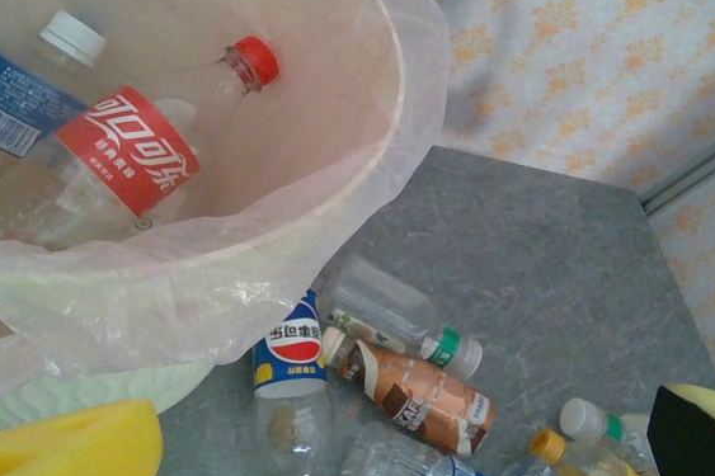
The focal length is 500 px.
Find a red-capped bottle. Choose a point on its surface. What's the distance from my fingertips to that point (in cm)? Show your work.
Where the fingertips would meet: pixel (402, 411), depth ≈ 9.4 cm
Red-capped bottle: pixel (123, 150), depth ≈ 25.4 cm
Ahead = object depth - fingertip depth = 25.4 - 9.4 = 16.0 cm
Right of the fingertips ≈ -14.1 cm
Down from the fingertips ≈ -7.4 cm
Total distance = √(ahead² + right² + down²) = √(16.0² + (-14.1)² + (-7.4)²) = 22.6 cm
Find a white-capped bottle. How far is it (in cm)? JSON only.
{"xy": [41, 80], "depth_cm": 29.5}
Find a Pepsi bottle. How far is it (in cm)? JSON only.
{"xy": [291, 366], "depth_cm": 38.2}
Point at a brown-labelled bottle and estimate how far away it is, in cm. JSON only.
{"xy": [422, 397], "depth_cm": 42.1}
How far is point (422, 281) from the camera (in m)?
0.554
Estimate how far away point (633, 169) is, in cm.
80.9
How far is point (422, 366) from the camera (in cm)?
44.0
